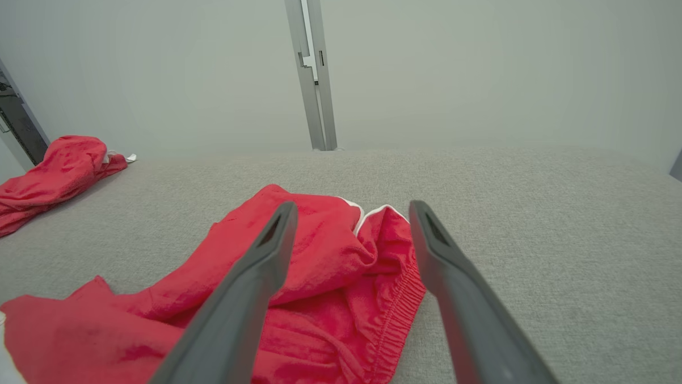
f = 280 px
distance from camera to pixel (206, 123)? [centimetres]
It's roughly 84.5 cm from the lens.
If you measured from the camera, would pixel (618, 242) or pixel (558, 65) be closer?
I'd say pixel (618, 242).
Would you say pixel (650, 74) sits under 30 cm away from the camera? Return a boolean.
False
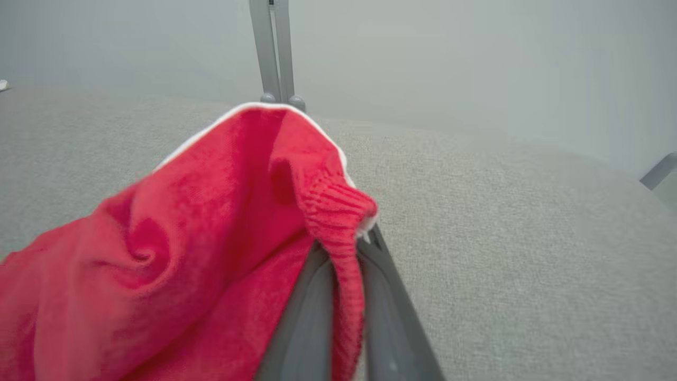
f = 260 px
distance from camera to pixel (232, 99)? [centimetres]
It's roughly 65.7 cm from the lens.
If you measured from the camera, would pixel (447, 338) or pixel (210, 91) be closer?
I'd say pixel (447, 338).
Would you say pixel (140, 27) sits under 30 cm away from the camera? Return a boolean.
False
